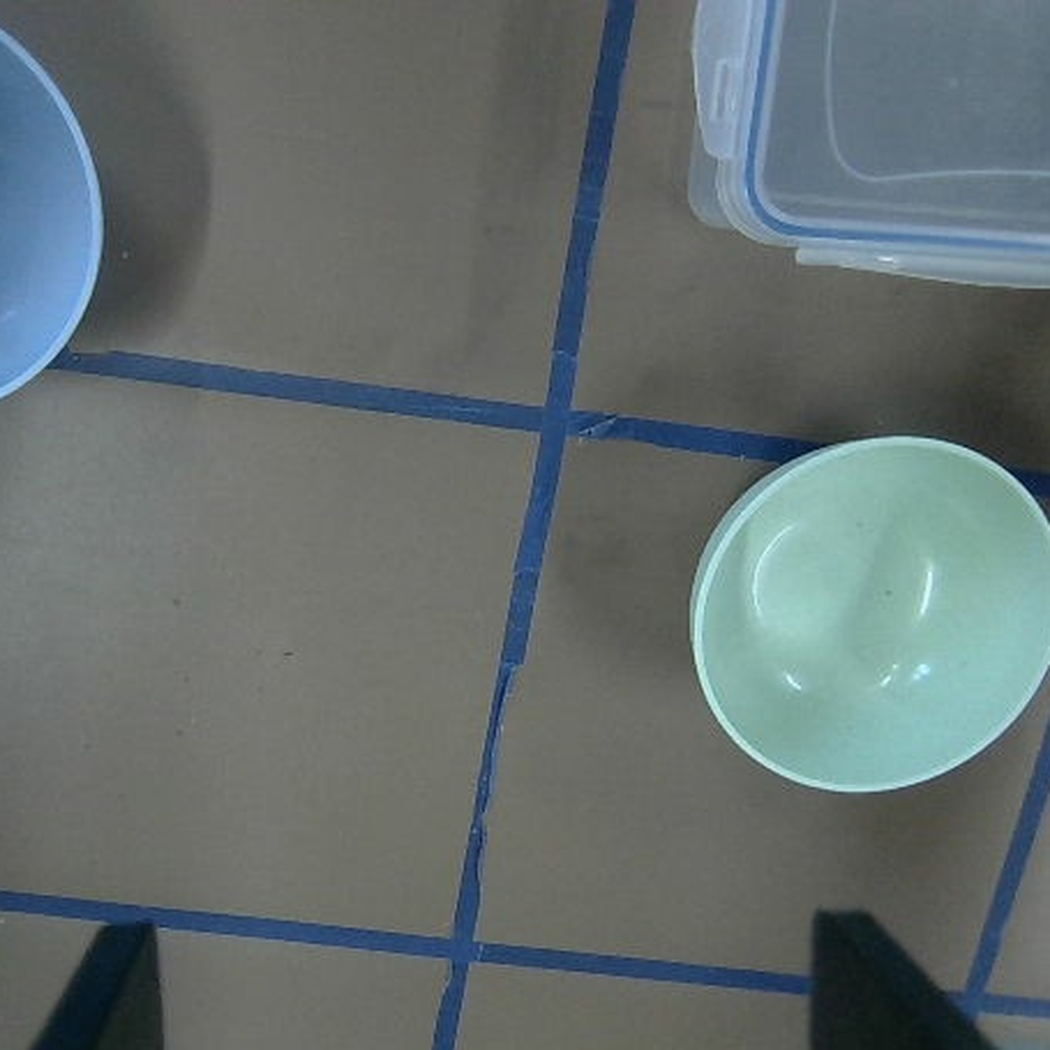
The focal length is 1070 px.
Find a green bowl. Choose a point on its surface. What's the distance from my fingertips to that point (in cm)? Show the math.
Where the fingertips would meet: at (478, 940), depth ≈ 16.0 cm
Green bowl: at (880, 589), depth ≈ 43.8 cm
Forward = object depth - fingertip depth = 43.8 - 16.0 = 27.8 cm
Right of the fingertips ≈ 18.5 cm
Down from the fingertips ≈ -4.3 cm
Distance = √(forward² + right² + down²) = √(27.8² + 18.5² + (-4.3)²) = 33.7 cm
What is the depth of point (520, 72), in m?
0.393
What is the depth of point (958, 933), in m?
0.487
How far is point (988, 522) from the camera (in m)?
0.399
